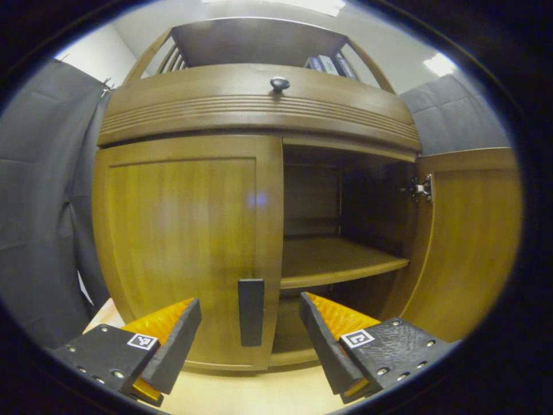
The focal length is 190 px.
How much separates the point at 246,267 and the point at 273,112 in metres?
0.243

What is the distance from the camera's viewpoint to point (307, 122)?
9.22 inches

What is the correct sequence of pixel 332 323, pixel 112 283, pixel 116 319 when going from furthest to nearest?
pixel 116 319
pixel 112 283
pixel 332 323

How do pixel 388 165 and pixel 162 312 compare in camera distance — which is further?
pixel 388 165

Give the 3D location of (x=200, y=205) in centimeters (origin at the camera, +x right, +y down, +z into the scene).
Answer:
(-9.4, -0.3, 21.3)

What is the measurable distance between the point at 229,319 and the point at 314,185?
0.530 metres

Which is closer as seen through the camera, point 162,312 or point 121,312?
point 162,312

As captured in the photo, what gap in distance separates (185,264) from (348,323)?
0.210m

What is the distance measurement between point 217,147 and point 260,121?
71mm

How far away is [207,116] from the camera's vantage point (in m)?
0.207

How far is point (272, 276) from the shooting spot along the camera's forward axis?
236mm

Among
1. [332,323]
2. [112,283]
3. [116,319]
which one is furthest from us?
[116,319]

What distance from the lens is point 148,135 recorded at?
0.636 feet

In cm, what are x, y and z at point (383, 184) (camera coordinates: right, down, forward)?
(27.4, -6.5, 40.9)

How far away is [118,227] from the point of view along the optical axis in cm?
18.9

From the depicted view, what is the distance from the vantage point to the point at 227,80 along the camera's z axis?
8.24 inches

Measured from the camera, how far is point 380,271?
30.6 centimetres

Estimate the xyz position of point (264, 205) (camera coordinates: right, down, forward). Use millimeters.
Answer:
(-15, -3, 228)

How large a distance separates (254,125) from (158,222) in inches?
7.61

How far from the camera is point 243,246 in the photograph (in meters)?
0.228

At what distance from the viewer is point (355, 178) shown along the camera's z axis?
54.4cm

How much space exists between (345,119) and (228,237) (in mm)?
265

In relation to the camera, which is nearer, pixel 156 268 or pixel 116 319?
pixel 156 268
